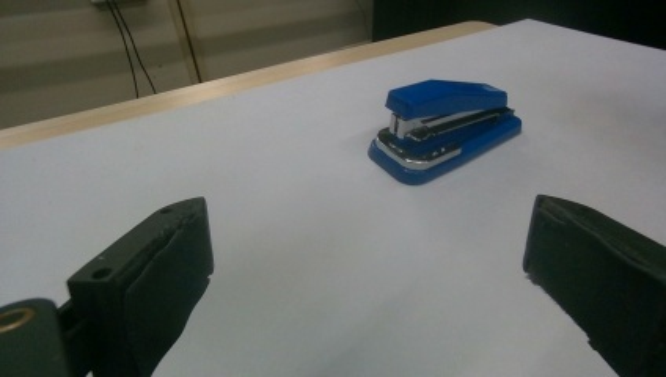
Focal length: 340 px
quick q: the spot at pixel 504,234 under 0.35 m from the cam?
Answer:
Yes
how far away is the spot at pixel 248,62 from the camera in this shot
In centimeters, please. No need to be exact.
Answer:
The range from the camera to the spot at pixel 248,62 is 147 cm.
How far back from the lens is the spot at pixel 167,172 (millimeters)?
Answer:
Along the camera's viewing axis, the spot at pixel 167,172 is 258 mm out.
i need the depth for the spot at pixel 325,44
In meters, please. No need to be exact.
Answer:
The spot at pixel 325,44 is at a depth of 1.65 m.
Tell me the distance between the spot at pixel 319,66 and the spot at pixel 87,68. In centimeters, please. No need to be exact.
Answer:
The spot at pixel 87,68 lies at a distance from the spot at pixel 319,66 of about 104 cm.
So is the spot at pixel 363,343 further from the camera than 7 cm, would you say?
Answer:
Yes
